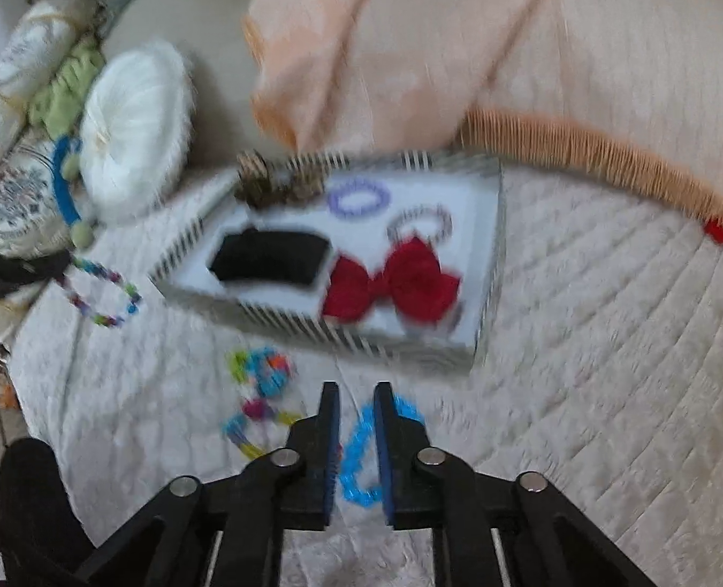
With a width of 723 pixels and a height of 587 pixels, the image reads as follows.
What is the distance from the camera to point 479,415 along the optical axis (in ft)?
0.622

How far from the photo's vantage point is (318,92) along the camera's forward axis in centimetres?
37.9

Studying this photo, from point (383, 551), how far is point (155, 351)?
0.275m

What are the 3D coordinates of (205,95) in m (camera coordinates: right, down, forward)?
(-0.289, -0.380, 0.495)

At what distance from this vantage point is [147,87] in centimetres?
40.0

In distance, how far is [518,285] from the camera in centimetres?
24.7

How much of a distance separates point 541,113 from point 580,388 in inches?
11.06

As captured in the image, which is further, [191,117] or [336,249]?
[191,117]

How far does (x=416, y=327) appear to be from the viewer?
0.785 ft

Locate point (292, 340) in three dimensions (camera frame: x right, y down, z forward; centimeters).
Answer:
(-5.4, 3.7, 25.7)

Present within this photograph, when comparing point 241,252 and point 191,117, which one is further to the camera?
point 191,117

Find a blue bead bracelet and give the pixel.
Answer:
(361,452)

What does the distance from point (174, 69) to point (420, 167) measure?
47.8cm

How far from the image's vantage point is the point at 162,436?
0.712 ft

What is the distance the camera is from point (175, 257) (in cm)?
33.5

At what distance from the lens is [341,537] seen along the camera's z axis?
0.152 m

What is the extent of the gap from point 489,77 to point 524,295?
0.775 ft

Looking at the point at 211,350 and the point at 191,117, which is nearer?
the point at 211,350
